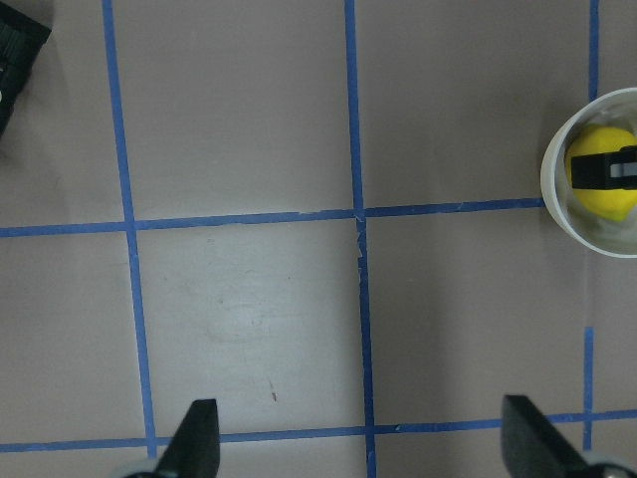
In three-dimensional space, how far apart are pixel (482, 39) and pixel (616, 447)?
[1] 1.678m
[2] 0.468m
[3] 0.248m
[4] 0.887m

2

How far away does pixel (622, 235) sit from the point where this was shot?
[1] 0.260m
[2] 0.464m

2

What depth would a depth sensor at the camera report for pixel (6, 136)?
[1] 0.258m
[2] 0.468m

2

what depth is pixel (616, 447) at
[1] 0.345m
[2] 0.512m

2

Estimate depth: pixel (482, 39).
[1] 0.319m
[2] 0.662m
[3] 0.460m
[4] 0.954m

3

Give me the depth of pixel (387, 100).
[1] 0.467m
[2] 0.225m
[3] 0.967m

1

